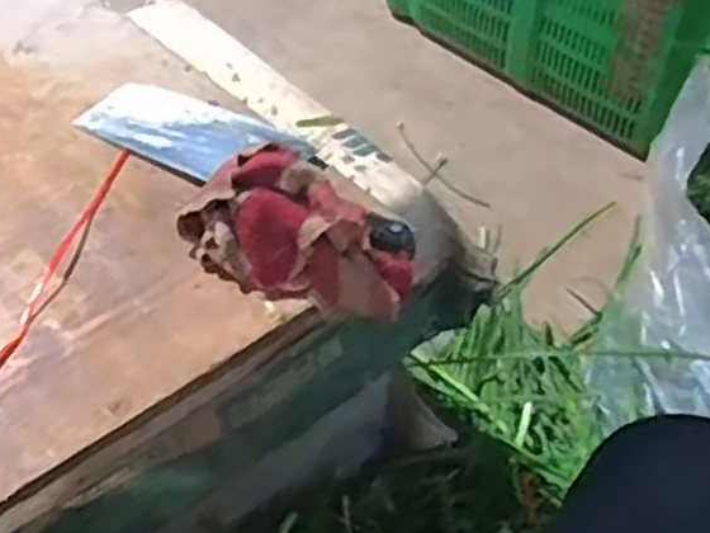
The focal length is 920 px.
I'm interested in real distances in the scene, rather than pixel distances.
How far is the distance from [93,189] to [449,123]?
2.704 feet

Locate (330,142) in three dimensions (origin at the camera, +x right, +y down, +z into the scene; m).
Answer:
(-0.020, -0.098, 0.726)

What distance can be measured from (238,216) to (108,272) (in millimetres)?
96

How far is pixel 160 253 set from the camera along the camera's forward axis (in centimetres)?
60.6

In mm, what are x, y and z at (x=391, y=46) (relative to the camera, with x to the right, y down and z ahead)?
(62, -385, 1605)

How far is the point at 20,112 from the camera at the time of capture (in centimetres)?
71.2

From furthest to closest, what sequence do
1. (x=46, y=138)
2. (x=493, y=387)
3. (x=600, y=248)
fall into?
(x=600, y=248)
(x=493, y=387)
(x=46, y=138)

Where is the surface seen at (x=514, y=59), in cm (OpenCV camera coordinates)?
(24.4, -32.0, 143.0)

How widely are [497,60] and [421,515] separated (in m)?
0.863

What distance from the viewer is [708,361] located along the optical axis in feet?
2.577

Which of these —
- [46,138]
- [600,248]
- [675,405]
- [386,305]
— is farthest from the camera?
[600,248]

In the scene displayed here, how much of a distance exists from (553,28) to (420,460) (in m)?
0.738

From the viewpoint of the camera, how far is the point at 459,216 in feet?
4.295

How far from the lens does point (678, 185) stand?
0.936 meters

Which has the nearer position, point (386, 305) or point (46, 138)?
point (386, 305)

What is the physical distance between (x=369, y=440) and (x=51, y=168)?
40.1 cm

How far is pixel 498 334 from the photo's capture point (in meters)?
1.074

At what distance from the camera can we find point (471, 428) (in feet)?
3.021

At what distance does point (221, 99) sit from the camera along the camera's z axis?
73.2cm

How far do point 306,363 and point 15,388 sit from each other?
0.233 metres

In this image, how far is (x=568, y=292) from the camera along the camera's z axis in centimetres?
116.5

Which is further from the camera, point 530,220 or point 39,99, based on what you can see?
point 530,220

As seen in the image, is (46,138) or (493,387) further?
(493,387)
